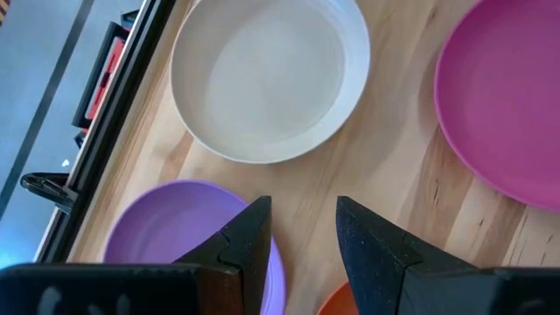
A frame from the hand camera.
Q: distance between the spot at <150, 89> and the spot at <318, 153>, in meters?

It's about 0.212 meters.

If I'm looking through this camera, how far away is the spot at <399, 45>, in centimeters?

The depth is 27.2 centimeters.

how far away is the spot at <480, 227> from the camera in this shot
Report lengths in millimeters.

240 millimeters from the camera.

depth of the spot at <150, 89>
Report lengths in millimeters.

Maybe 332 millimeters.

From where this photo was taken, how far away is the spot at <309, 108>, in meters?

0.282 meters from the camera.

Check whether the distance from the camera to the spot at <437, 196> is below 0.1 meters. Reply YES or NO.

NO.

